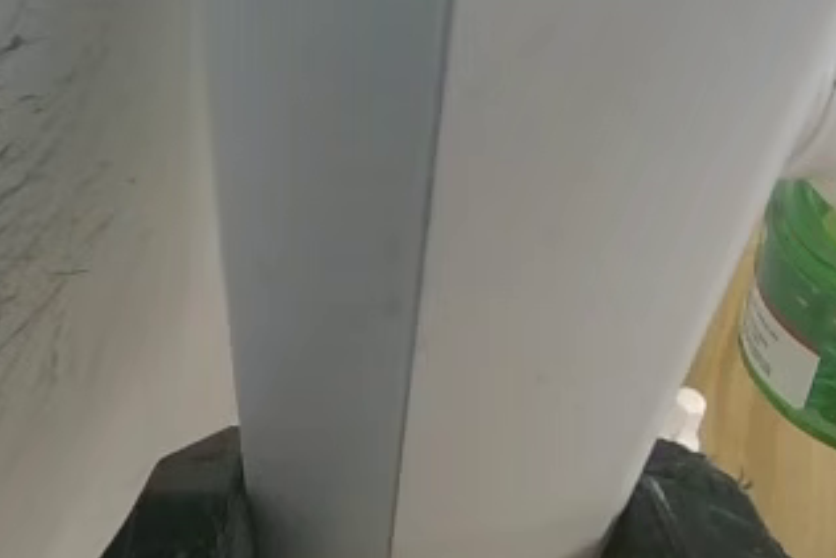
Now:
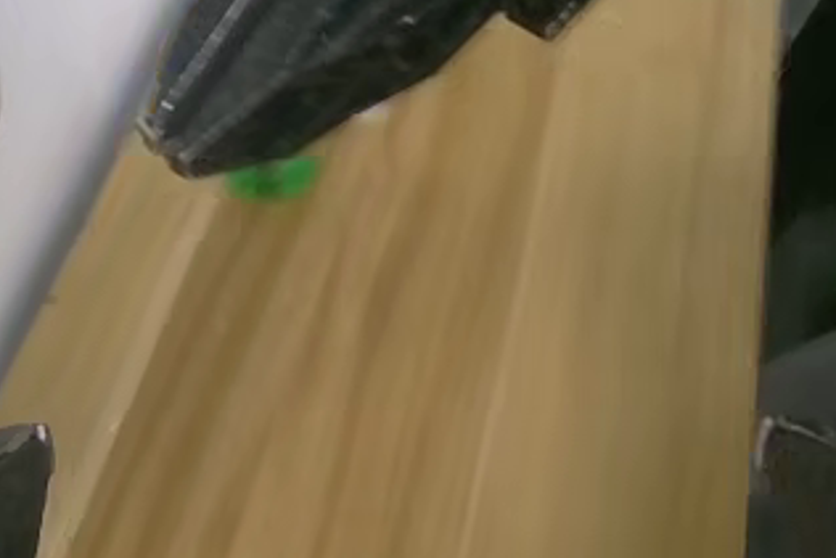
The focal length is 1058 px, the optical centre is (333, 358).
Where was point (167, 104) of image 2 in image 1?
moved
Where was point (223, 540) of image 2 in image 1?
out of view
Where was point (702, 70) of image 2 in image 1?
out of view
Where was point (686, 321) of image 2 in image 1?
out of view
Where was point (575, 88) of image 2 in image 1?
out of view
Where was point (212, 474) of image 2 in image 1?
out of view
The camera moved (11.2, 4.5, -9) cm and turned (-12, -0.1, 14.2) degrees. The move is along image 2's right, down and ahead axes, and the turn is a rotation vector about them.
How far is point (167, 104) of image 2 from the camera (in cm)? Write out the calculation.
In image 1: it moved, so can't triangulate
Depth ≈ 13.1 cm
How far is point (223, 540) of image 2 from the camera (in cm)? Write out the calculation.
In image 1: out of view, so can't triangulate
Depth ≈ 38.7 cm
